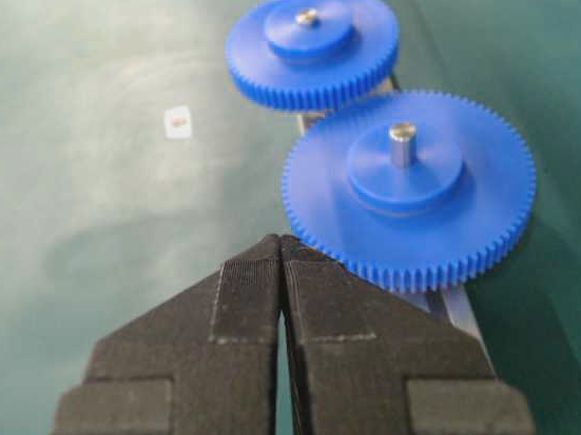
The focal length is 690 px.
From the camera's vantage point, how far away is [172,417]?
3.03 inches

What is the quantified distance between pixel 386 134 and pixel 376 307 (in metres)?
0.243

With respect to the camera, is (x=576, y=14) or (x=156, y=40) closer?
(x=576, y=14)

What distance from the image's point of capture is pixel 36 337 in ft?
1.198

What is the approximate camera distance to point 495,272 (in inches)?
13.75

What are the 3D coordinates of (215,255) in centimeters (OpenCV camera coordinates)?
(-4.2, 2.1, 38.3)

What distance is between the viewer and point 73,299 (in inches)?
14.90

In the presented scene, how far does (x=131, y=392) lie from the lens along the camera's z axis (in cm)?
7.9

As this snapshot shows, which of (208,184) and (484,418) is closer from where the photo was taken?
(484,418)

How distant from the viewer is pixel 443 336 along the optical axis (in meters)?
0.096

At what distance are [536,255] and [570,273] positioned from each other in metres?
0.019

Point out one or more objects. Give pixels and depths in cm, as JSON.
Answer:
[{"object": "larger gear", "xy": [408, 188], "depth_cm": 31.7}, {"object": "grey pin", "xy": [401, 145], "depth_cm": 31.4}]

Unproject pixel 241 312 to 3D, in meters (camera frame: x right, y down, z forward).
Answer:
(-0.007, 0.015, 0.105)

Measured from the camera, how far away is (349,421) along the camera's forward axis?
0.265 ft

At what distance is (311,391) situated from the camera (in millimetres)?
86

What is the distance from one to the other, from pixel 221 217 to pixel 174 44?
0.183 metres

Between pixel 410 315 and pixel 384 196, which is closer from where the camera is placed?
pixel 410 315

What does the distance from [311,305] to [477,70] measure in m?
0.375
